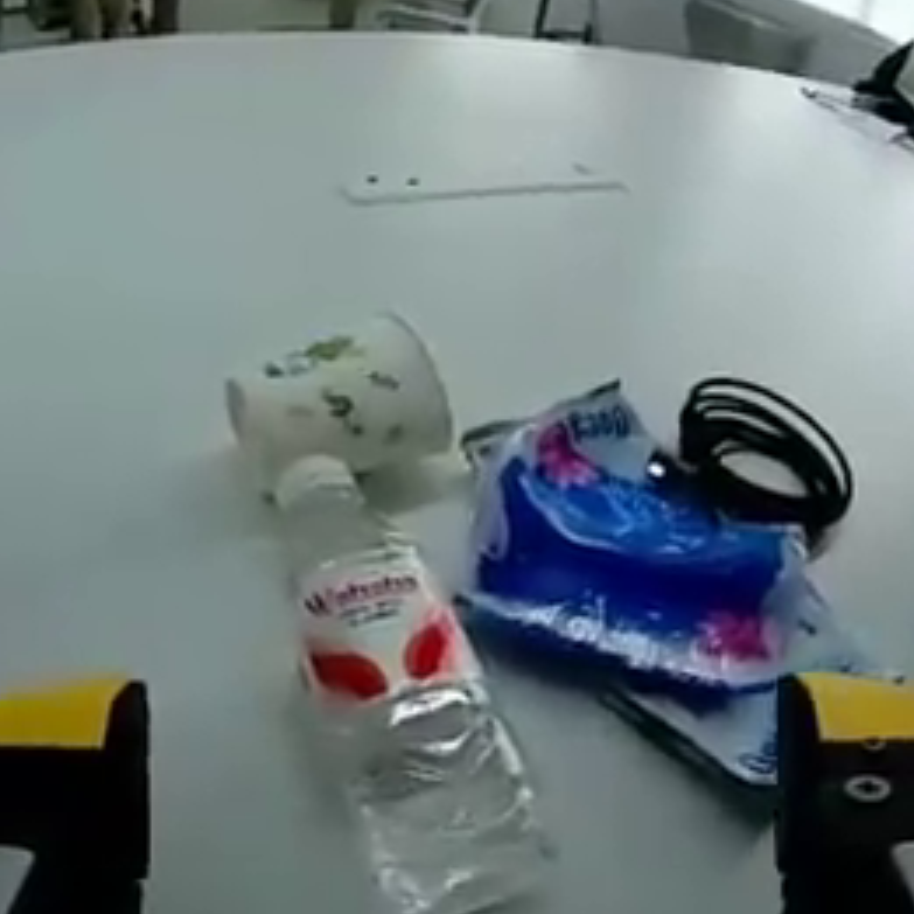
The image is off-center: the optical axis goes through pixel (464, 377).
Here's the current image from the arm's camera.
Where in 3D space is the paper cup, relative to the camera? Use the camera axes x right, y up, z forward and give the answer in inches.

-1.7, -0.6, 11.9

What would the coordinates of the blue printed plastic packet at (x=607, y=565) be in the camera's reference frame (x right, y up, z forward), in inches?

2.2, -3.2, 11.0

